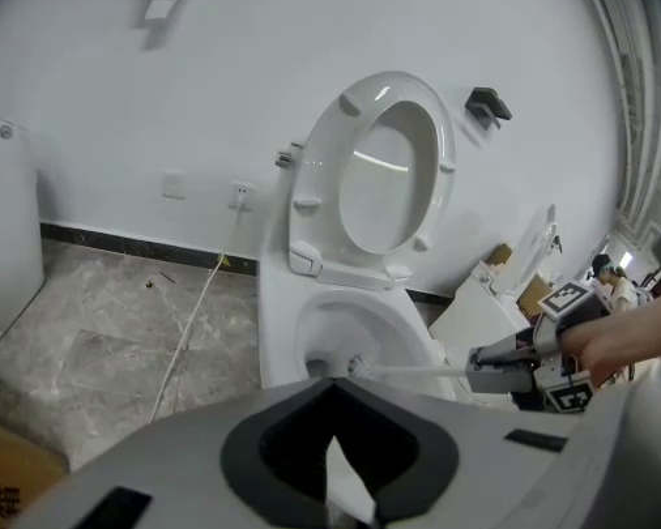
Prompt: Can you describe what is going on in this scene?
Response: A white toilet stands against a white wall on a grey marbled floor, and a brush held by a gripper device reaches into its bowl. A hand is holding the device on the right, with another toilet and a person in the background. A white cable runs from a wall socket down across the floor.

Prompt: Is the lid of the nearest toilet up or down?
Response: Up

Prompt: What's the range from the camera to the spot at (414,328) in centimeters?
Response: 40.5 centimeters.

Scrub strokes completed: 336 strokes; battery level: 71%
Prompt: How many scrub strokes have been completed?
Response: 336 strokes

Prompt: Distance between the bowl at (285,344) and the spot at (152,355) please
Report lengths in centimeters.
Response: 52.2 centimeters.

